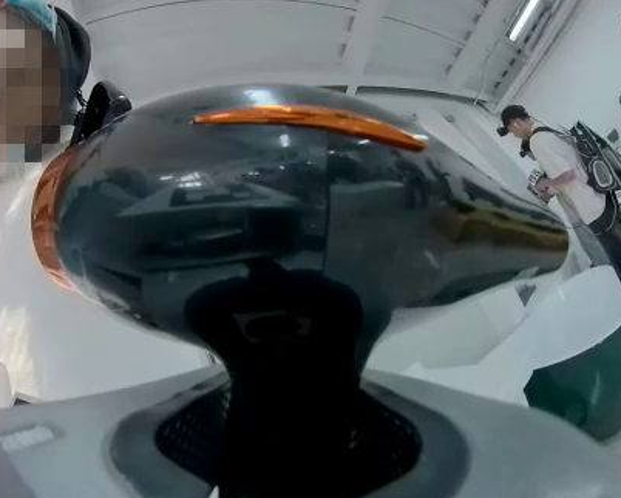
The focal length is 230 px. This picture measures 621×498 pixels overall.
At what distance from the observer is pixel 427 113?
2.380m

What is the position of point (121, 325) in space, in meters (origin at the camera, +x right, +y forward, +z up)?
(-0.738, 0.717, -0.305)

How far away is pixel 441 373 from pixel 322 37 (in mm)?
2366

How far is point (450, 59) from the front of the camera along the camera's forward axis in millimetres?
2270

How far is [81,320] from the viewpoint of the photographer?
2.186 ft

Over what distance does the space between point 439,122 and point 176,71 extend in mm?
2605

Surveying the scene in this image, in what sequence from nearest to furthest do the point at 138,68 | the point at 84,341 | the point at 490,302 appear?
the point at 84,341 < the point at 138,68 < the point at 490,302

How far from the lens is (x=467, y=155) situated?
7.113ft

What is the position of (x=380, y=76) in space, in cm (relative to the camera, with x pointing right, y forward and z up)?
(70.8, 192.5, 164.7)

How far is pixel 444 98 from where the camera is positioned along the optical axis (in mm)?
2718

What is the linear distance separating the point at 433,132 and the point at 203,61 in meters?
2.398

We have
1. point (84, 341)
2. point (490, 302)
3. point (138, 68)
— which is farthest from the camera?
point (490, 302)

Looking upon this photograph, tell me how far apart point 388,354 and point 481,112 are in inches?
159.17

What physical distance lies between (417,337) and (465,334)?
1.332 ft

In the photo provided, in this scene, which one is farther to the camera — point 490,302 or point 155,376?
point 490,302

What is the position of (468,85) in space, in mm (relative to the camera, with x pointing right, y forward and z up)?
(2349, 2671, 2337)

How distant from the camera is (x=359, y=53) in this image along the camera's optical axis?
5.399 feet

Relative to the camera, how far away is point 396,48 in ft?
6.245

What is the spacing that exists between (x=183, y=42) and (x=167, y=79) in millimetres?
269

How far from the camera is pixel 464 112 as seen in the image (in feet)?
8.806

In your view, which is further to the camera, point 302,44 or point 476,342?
point 302,44

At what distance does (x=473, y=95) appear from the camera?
280.2cm

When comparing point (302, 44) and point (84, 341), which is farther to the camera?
point (302, 44)
